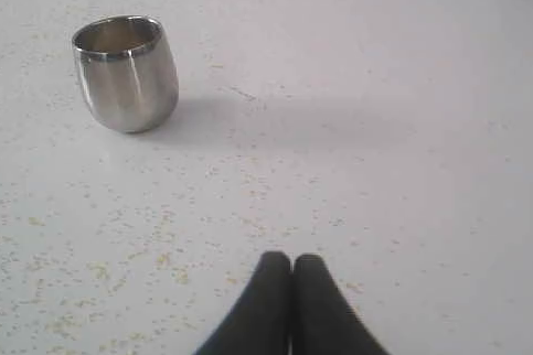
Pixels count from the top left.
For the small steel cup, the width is 0.072 m.
